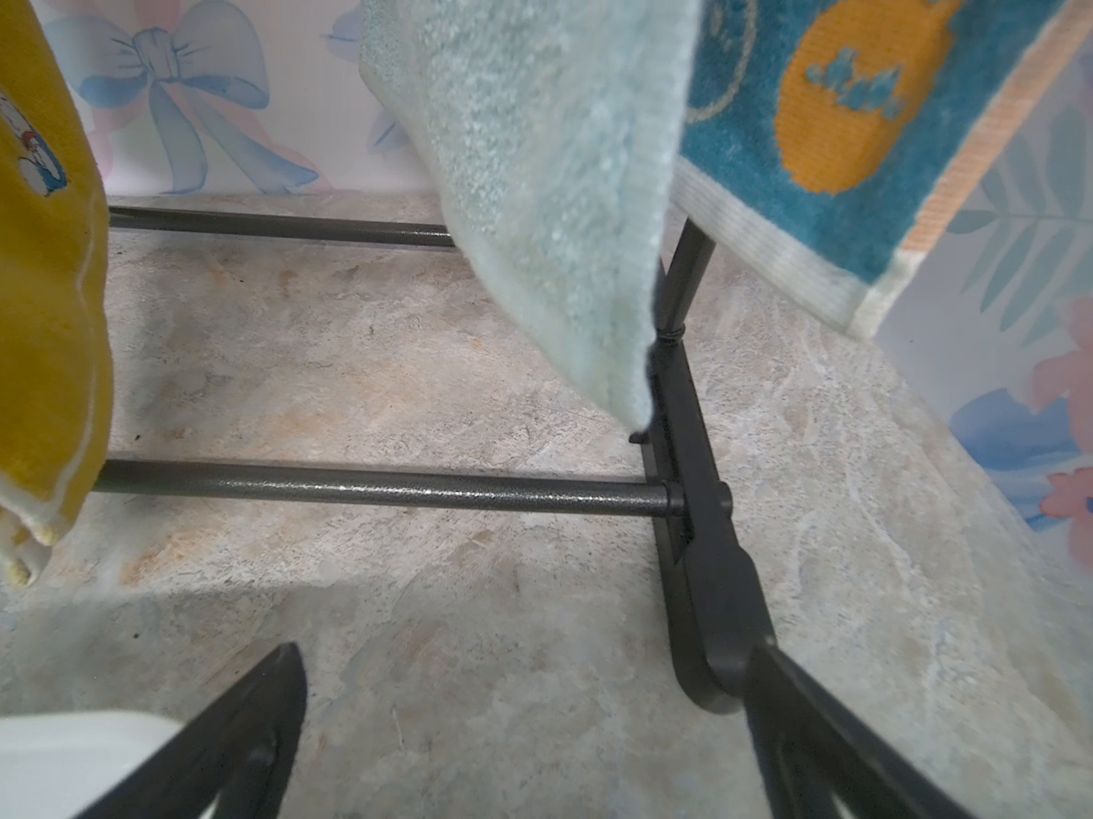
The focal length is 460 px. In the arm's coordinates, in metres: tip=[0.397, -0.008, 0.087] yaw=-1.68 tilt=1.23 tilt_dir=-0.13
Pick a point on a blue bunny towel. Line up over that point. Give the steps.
Blue bunny towel: pixel (516, 92)
Where the gripper would land: (527, 746)
Error right in the picture ≈ -0.008 m
Error up in the picture ≈ 0.086 m
Picture right, in the arm's axes = (cos(yaw), sin(yaw)) = (cos(-1.68), sin(-1.68)) = (-0.109, -0.994)
Picture up, in the arm's axes = (-sin(yaw), cos(yaw)) = (0.994, -0.109)
Move = error right * picture right + error up * picture up = -0.008 * (-0.109, -0.994) + 0.086 * (0.994, -0.109) = (0.086, -0.001) m
Goal = tip + move = (0.397, -0.008) + (0.086, -0.001) = (0.483, -0.009) m
Distance to move = sqrt(0.086^2 + (-0.001)^2) = 0.086 m
Lined up before moving (within 0.02 m)? 0.086 >= 0.02, so no
